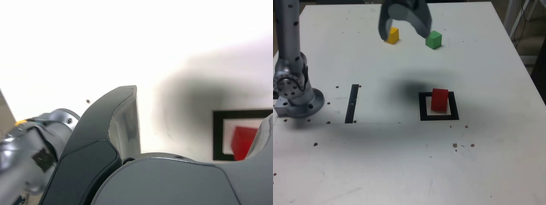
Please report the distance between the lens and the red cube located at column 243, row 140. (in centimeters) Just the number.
24.4
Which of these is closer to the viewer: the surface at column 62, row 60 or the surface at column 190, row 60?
surface at column 190, row 60
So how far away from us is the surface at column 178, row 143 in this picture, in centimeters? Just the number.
32.0
